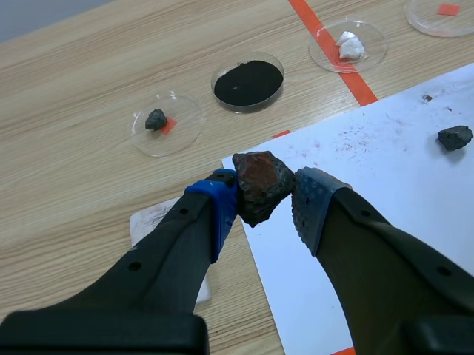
Please provide the camera-relative position of the darker rock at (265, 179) as an (x, y, z) triple in cm, using the convention x forward, y left, z up.
(12.6, -1.1, 0.2)
